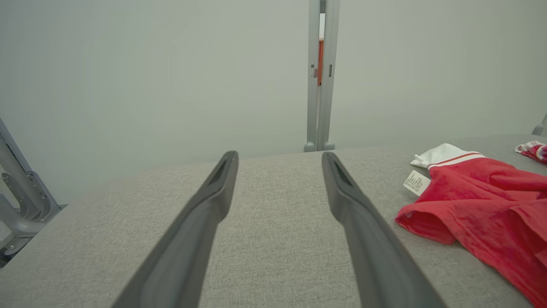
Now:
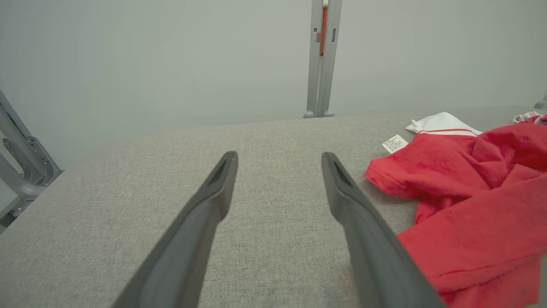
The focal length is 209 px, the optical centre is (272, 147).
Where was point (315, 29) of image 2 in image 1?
[312, 65]
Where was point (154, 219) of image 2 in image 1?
hidden
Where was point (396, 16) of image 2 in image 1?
[389, 51]
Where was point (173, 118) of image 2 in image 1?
[174, 151]
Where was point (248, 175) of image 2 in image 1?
[248, 219]
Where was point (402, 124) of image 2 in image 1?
[404, 158]
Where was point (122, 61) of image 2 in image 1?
[126, 97]
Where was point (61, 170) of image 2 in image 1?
[60, 205]
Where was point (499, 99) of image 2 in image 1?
[498, 124]
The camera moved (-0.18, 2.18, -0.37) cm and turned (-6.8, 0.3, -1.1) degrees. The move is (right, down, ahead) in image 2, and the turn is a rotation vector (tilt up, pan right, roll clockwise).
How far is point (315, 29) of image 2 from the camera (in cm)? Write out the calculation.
Match in image 1: (312, 65)
Lens distortion: small
Corrected for the turn = (312, 65) rotated by (6.8, -0.3, 1.1) degrees = (315, 36)
Disparity in y = 36 - 29 = 7 px, too small to triangulate
Estimated depth ≈ 59.4 cm
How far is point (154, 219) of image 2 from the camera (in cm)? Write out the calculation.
Match in image 1: hidden, so can't triangulate
Estimated depth ≈ 23.2 cm
